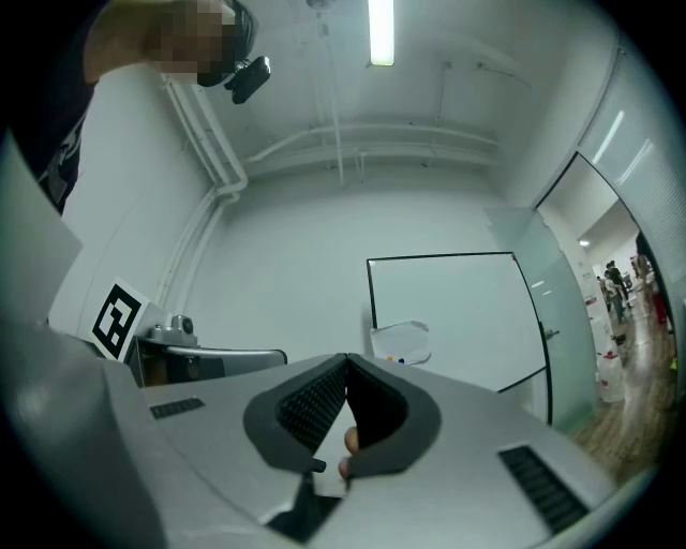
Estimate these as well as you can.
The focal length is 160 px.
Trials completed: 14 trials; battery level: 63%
**What is the true 3D distance from the spot at pixel column 479, row 232 to the point located at column 460, row 312? Roughly is fine. Use a full sentence.**
The straight-line distance between the spot at pixel column 479, row 232 and the point located at column 460, row 312 is 1.2m.

**Find the depth of the spot at pixel column 434, row 145. Roughly is fine. Use a full sentence.**
The distance from the camera to the spot at pixel column 434, row 145 is 1.6m.

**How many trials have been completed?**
14 trials have been completed.

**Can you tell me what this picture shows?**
A wide-angle view over a gripper's closed jaws in a white-walled room, with a board on the far wall, a person leaning in at the upper left and an open doorway on the right.

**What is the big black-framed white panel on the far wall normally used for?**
Writing and drawing with markers

**camera to the point located at column 460, row 312 distance pls
Roughly is fine. Use a full sentence.**
The distance between the lens and the point located at column 460, row 312 is 0.8m.

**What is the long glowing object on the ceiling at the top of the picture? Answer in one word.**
Light

**How far away from the viewer does the spot at pixel column 249, row 171 sit? Roughly is fine. Use a full sentence.**
The picture puts the spot at pixel column 249, row 171 at a depth of 1.8m.

